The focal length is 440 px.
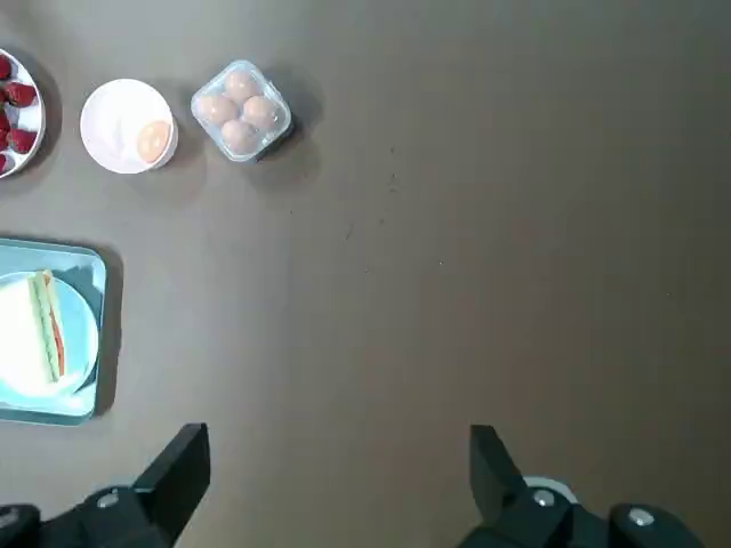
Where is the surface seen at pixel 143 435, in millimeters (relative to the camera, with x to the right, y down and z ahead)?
(-318, 227, 625)

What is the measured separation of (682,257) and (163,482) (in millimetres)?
704

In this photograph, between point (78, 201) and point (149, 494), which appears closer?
point (149, 494)

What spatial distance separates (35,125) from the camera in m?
0.59

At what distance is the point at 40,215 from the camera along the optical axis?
1.993ft

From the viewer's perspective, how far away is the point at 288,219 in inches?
23.93

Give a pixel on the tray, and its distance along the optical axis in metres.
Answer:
(98,343), 0.598 metres

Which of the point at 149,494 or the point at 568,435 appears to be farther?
the point at 568,435

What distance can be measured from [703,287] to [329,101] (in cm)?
57.8

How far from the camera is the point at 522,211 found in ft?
1.99

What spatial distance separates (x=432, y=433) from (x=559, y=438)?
181 millimetres

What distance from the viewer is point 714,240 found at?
0.61 metres

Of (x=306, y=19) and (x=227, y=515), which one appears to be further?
(x=227, y=515)

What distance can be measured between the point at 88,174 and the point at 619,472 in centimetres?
85.6

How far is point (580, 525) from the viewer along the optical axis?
3.65 inches

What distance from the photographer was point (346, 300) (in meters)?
0.61

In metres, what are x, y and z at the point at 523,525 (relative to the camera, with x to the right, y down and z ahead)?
(0.031, 0.049, 0.086)

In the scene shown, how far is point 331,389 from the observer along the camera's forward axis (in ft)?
2.04
